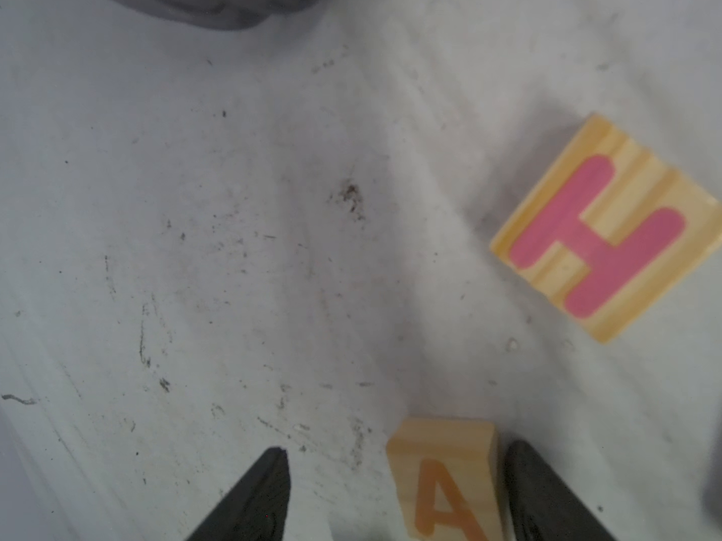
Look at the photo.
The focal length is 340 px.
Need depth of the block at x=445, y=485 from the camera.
Estimated at 8.9 cm.

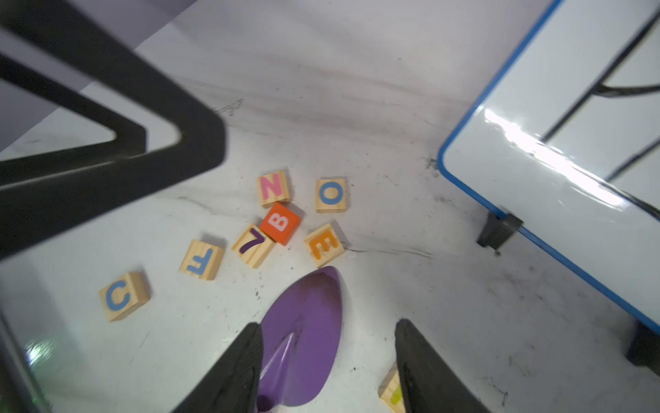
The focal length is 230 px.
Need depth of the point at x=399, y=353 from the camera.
Estimated at 9.2 cm.

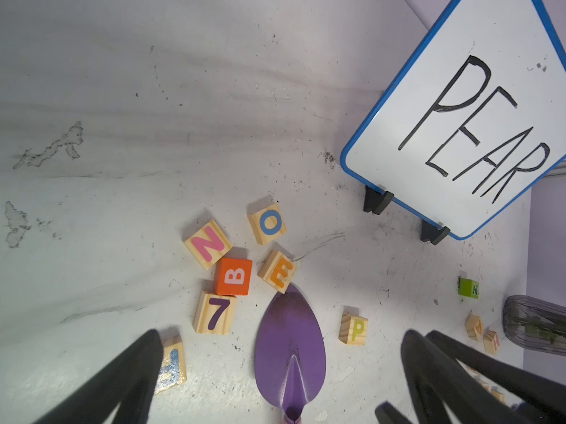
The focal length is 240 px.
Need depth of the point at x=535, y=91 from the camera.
Estimated at 26.2 cm.

